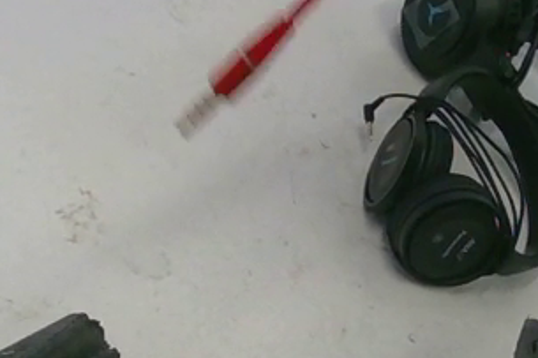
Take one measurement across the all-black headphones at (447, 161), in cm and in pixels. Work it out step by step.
True size: about 13.0 cm
Opposite edges: (422, 91), (488, 274)
Size in the image = sqrt((488 - 422)^2 + (274 - 91)^2) = 195 px
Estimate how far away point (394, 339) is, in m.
0.46
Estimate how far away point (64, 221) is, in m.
0.41
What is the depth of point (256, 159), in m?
0.50
